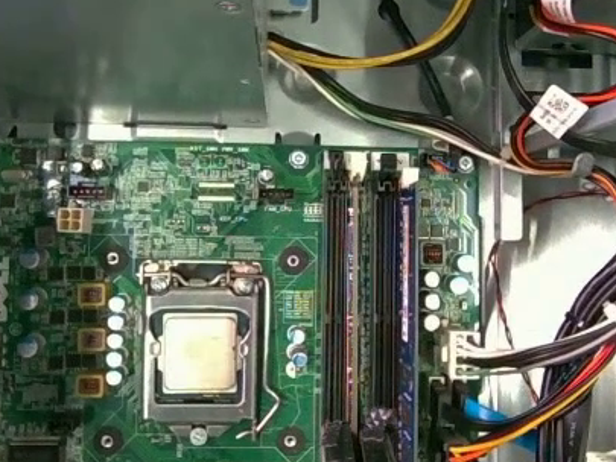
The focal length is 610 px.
- length of the CPU socket near (204, 304): 2.6in
